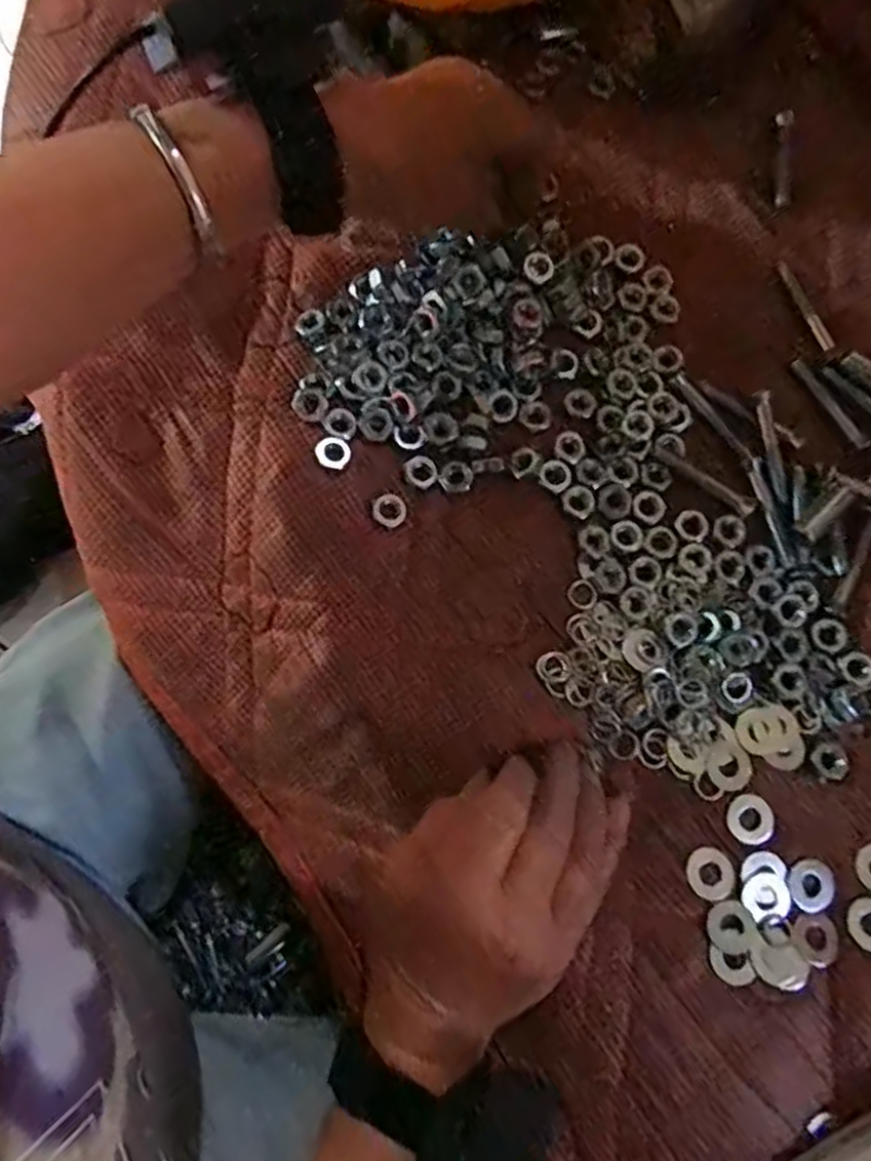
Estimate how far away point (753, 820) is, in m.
0.328
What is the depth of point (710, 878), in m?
0.320
